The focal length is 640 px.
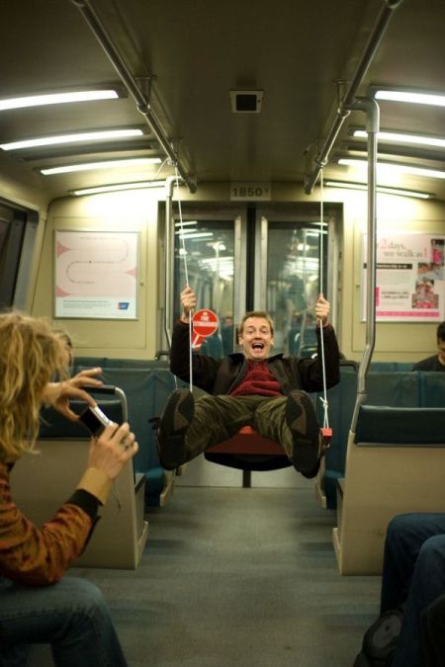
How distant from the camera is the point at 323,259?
25.5ft

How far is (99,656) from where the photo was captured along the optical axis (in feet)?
6.08

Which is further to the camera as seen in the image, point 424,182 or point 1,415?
point 424,182

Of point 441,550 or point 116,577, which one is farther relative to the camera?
point 116,577

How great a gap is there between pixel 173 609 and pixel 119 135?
149 inches

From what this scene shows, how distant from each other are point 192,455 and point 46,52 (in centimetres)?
247

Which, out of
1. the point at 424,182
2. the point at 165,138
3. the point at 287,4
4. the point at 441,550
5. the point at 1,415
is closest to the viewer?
the point at 1,415

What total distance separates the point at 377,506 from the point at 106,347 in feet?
15.0

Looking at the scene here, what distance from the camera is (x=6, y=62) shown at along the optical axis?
380 centimetres

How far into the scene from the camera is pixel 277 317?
782cm

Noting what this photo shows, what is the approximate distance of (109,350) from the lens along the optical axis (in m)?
7.56

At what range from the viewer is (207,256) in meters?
7.86

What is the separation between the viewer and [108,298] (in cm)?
755

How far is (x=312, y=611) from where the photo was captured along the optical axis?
11.5 feet

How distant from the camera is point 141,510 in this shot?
4309mm

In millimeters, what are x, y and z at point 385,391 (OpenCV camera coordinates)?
(1344, 482, 5266)

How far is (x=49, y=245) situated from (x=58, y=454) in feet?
14.7

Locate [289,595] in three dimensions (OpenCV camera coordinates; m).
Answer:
(0.39, 1.52, 3.70)

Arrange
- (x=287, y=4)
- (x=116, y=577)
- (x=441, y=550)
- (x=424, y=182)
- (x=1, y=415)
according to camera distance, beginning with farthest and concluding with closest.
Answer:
(x=424, y=182) > (x=116, y=577) > (x=287, y=4) > (x=441, y=550) > (x=1, y=415)

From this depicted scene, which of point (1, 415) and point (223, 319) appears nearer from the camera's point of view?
point (1, 415)

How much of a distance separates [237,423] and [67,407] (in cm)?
178

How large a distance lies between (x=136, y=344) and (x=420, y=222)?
11.9 ft

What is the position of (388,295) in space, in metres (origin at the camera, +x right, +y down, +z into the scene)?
(1.93, -0.44, 7.42)
